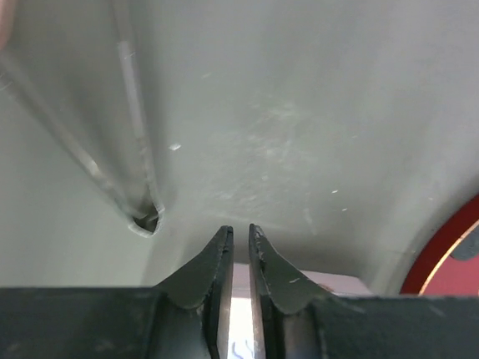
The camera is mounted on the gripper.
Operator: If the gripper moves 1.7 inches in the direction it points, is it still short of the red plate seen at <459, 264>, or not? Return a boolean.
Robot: True
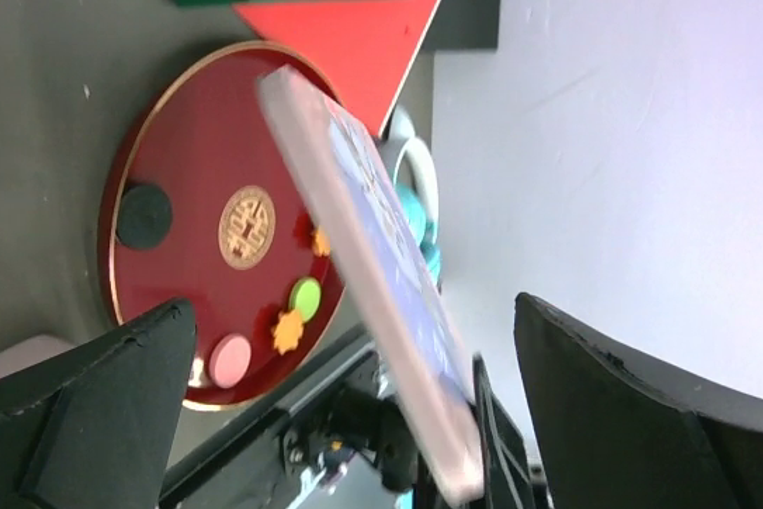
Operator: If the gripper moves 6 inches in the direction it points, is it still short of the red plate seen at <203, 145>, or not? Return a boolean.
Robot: True
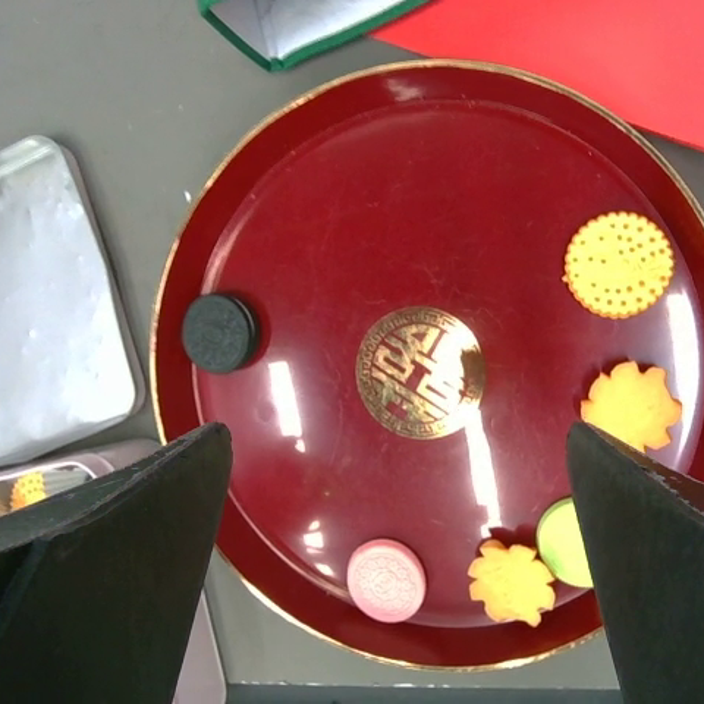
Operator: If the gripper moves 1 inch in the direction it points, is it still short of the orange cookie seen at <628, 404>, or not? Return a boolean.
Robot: True
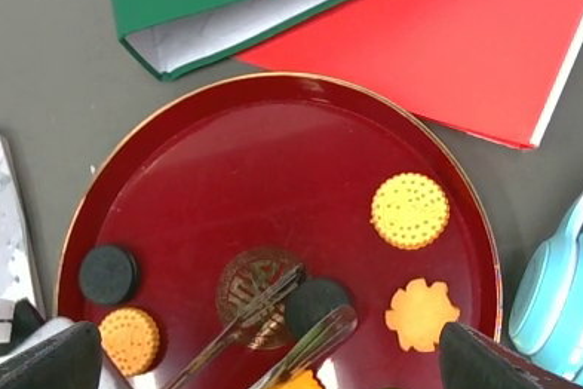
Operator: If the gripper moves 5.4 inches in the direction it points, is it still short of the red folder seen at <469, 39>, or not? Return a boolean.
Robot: True
